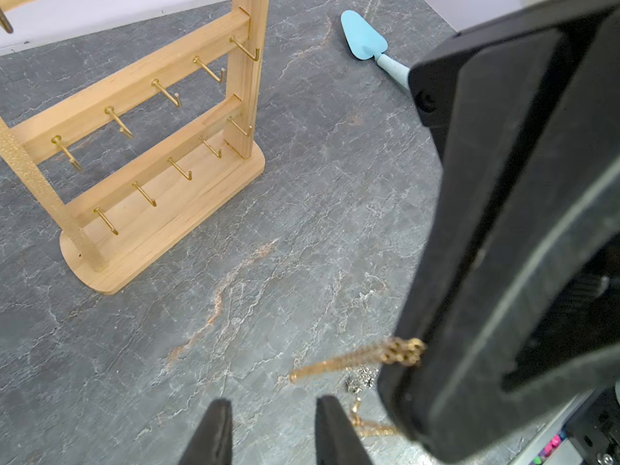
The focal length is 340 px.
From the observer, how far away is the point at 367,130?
516 millimetres

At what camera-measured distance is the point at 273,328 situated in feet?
1.205

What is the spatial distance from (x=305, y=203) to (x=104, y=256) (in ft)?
0.787

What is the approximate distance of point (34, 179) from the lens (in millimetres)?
204

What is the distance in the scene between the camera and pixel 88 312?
0.328 metres

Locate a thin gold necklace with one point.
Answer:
(336, 362)

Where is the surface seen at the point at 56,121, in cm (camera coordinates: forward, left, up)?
(20.3, 16.5, 6.8)

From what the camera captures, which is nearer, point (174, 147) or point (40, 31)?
point (174, 147)

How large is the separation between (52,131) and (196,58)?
0.119 metres

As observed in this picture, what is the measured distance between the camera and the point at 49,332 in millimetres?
311

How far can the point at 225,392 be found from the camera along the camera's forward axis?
33.2 cm

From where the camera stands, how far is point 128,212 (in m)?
0.365

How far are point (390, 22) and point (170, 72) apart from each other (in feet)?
1.726

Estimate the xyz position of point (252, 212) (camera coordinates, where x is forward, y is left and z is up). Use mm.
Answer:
(418, 71, 23)

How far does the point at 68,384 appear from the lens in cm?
29.9

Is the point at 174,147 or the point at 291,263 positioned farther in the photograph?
the point at 291,263

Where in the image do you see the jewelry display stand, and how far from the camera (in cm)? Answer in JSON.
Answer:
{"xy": [118, 94], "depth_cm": 22.6}

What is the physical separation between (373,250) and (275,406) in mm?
202

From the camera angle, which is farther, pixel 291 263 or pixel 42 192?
pixel 291 263

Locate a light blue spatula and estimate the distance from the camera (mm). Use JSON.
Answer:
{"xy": [361, 40], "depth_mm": 582}
